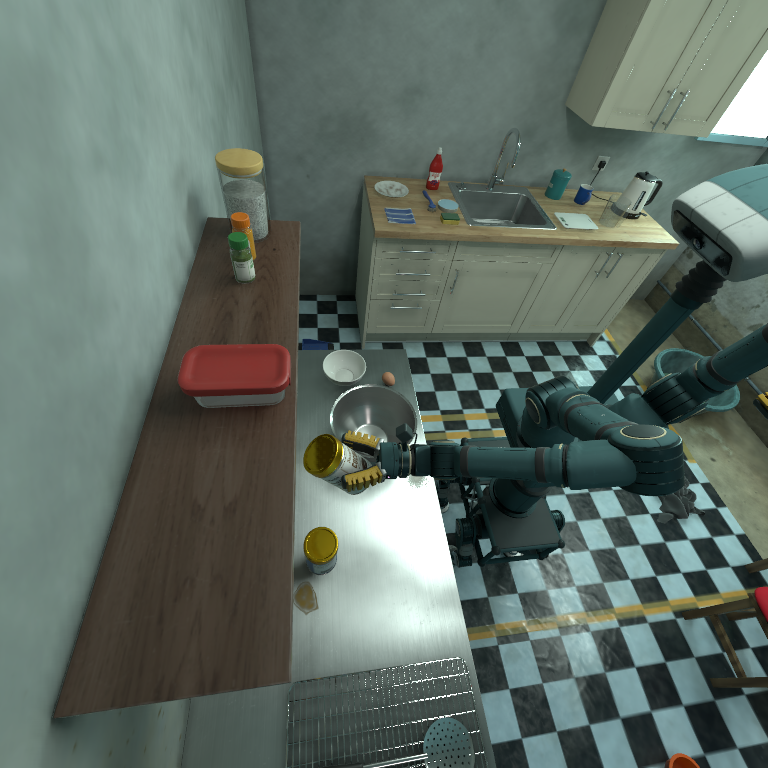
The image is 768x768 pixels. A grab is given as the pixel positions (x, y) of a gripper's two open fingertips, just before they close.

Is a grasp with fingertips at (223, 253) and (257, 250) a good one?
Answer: Yes

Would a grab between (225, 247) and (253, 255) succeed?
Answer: Yes

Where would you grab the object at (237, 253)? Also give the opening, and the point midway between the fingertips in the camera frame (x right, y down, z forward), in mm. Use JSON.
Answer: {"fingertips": [[225, 252], [255, 249]], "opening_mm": 60, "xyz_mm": [-302, -281, 802]}

